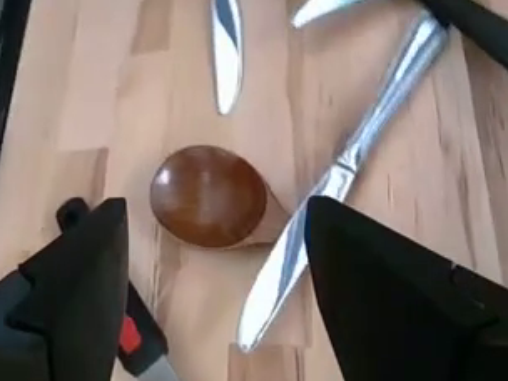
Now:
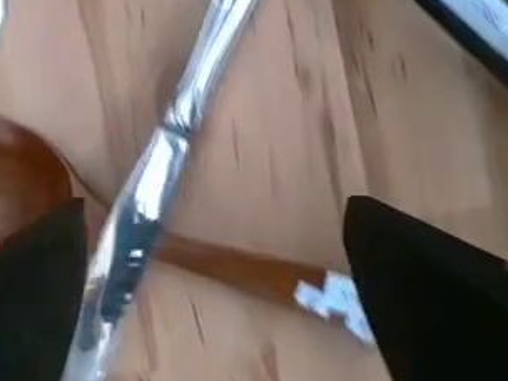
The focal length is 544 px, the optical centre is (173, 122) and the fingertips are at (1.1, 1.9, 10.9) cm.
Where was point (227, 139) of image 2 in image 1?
[382, 181]
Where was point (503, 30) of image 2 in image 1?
out of view
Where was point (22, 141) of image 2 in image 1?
[239, 164]
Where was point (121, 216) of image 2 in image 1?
[294, 224]
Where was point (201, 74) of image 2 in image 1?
[366, 134]
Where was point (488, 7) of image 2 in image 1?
out of view
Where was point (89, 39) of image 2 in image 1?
[292, 110]
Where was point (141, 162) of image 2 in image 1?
[316, 188]
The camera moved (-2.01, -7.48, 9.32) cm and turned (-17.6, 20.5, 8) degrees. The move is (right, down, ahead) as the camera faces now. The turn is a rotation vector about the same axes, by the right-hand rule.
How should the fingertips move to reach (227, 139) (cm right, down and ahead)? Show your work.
In image 1: (382, 181)
Lens distortion: small
With the camera's turn undone = (382, 181) rotated by (17.6, -20.5, -8) degrees = (173, -3)
Parallax in y = -3 - 139 = -142 px
Pixels from centre = -3 - 122 = -125 px
Depth = (focal length * move down - pixels from centre * move ahead) / parallax = (544 * (-7.48) - (-125) * 9.32) / (-142) = (-4069.12 - (-1165)) / (-142) = -2904.12 / (-142) = 20.5 cm
Right of the camera = (x - centre x) * depth / focal length = (227 - 173) * 20.5 / 544 = 2.0 cm
Down from the camera = (y - centre y) * depth / focal length = (139 - 122) * 20.5 / 544 = 0.6 cm
Offset = (right, down, depth) - fingertips = (2.0, 0.6, 20.5) - (1.1, 1.9, 10.9) = (0.9, -1.3, 9.6) cm
Between the fingers? no
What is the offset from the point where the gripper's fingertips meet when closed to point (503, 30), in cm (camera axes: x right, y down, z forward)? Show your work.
In image 1: out of view, so can't triangulate
Depth: about 17.5 cm
Right of the camera = (x - centre x) * depth / focal length = (503 - 173) * 17.5 / 544 = 10.6 cm
Down from the camera = (y - centre y) * depth / focal length = (30 - 122) * 17.5 / 544 = -3.0 cm
Offset = (right, down, depth) - fingertips = (10.6, -3.0, 17.5) - (1.1, 1.9, 10.9) = (9.5, -4.9, 6.6) cm
Between the fingers? no
